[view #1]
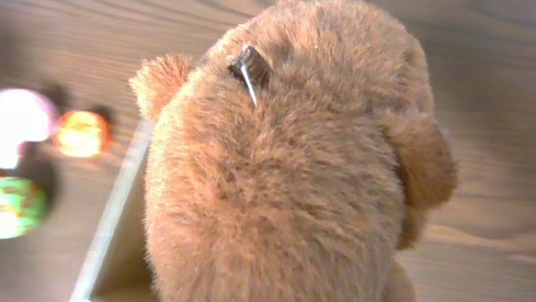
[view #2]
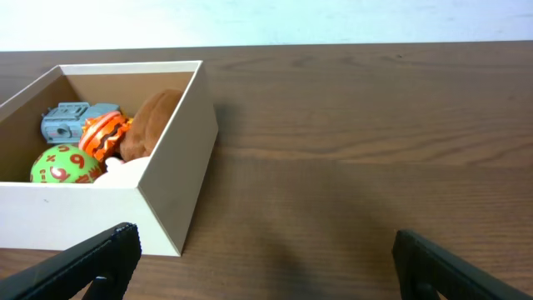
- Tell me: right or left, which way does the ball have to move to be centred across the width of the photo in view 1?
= right
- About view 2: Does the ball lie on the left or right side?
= left
